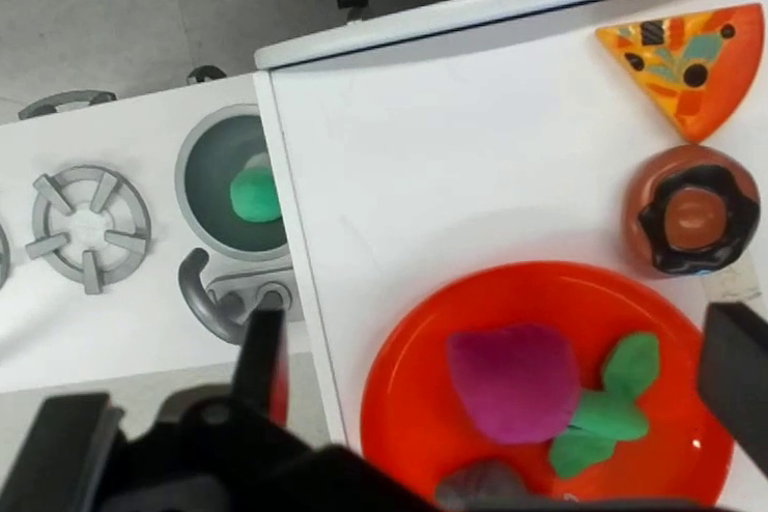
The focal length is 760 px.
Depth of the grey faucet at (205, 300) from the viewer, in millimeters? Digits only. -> 659
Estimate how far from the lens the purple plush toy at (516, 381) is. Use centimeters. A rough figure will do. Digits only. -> 35
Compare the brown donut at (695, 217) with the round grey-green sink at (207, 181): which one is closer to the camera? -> brown donut
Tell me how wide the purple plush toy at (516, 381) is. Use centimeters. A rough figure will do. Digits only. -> 6
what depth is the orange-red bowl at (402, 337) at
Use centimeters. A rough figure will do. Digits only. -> 39
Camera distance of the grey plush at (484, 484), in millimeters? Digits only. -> 379
